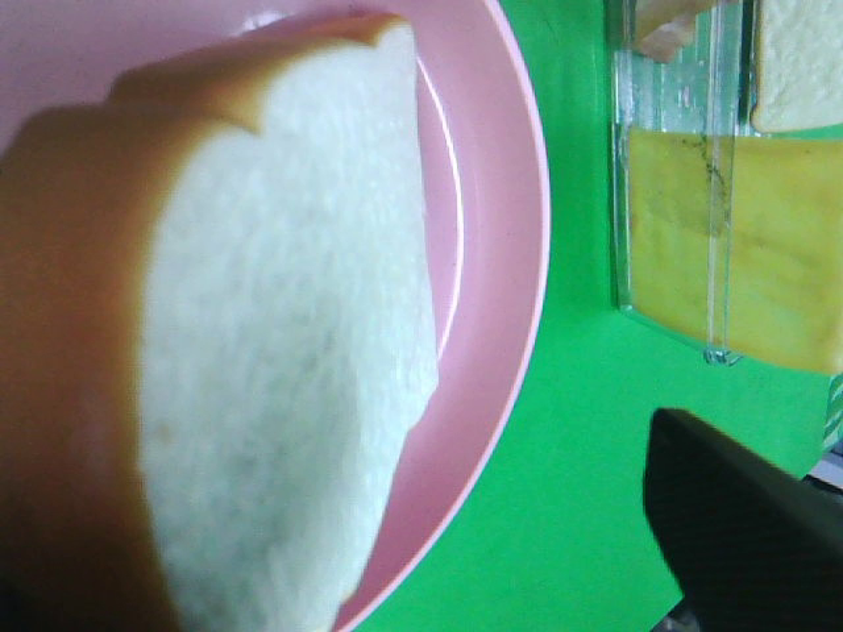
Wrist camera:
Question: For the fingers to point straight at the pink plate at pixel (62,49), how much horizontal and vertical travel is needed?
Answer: To center the pink plate on the tool axis, the gripper moves 71 mm left and 70 mm up.

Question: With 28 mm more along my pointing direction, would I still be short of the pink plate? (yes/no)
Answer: yes

